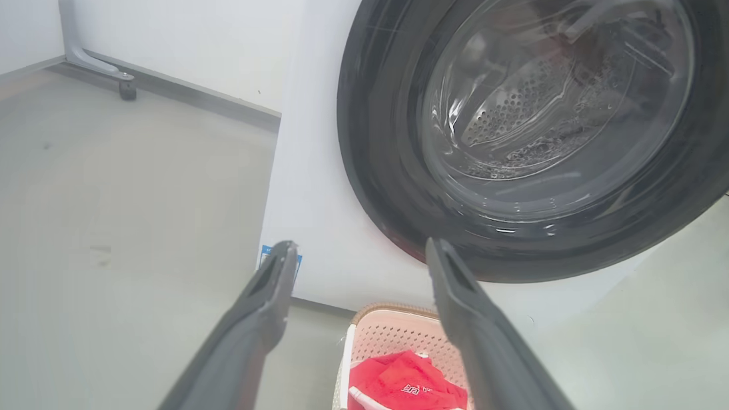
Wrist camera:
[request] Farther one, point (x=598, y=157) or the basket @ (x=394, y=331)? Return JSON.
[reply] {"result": "basket @ (x=394, y=331)"}
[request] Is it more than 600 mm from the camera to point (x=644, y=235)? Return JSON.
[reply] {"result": false}
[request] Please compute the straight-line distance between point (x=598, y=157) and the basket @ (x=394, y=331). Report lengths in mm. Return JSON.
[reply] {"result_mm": 387}
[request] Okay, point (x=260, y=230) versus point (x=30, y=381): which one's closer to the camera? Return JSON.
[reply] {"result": "point (x=30, y=381)"}
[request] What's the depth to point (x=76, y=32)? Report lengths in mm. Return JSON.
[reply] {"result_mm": 1000}
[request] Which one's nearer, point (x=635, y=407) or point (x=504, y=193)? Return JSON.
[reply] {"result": "point (x=504, y=193)"}
